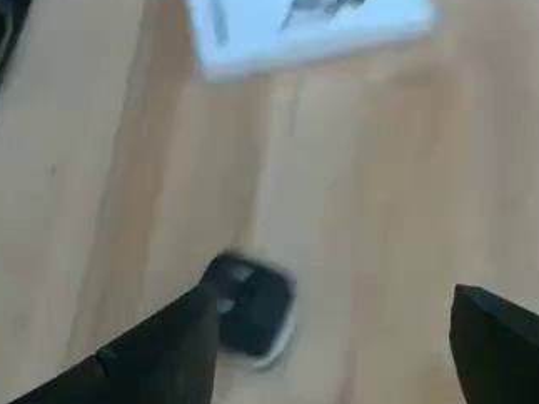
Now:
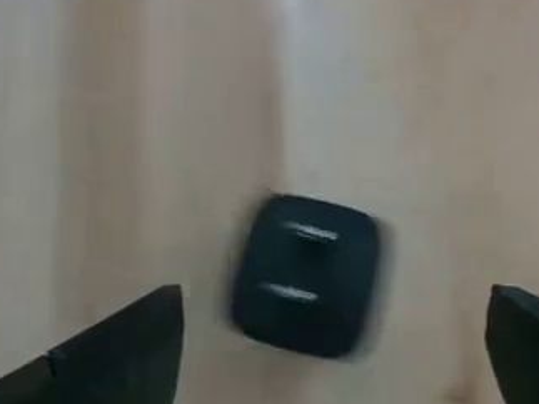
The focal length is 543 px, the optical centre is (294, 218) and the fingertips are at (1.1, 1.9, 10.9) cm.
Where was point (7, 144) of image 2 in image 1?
[67, 196]
